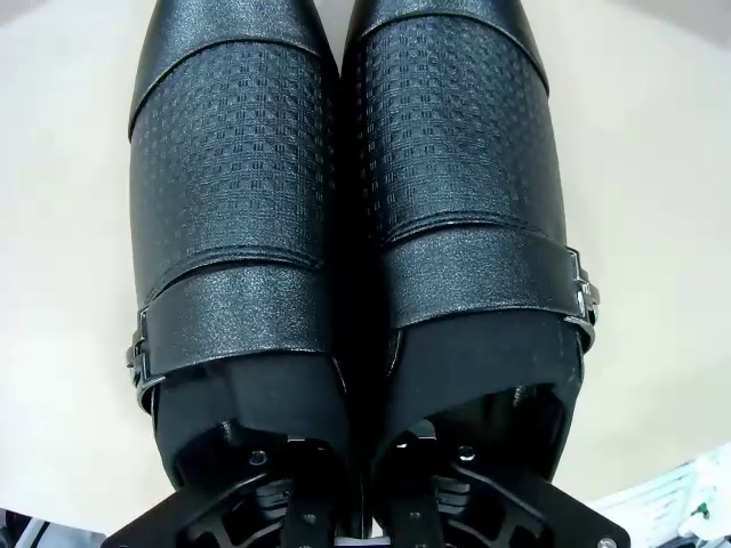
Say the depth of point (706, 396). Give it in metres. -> The depth is 0.234 metres.
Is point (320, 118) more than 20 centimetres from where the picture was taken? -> No
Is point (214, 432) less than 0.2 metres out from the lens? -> Yes
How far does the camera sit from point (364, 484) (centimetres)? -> I'd estimate 10.0 centimetres.
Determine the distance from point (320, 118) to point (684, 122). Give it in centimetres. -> Best guess: 21.5 centimetres.
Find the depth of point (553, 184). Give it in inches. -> Depth: 4.9 inches.
